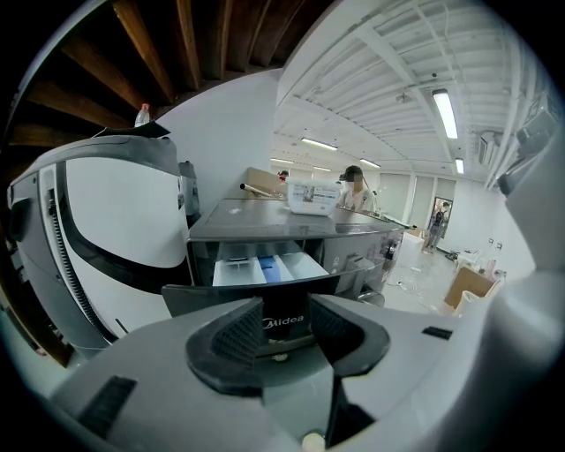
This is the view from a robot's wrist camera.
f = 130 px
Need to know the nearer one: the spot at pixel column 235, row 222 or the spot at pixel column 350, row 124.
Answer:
spot at pixel column 235, row 222
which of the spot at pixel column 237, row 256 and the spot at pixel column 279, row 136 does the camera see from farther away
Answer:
spot at pixel column 279, row 136
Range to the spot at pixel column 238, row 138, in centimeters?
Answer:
128
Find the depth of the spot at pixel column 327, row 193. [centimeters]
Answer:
36
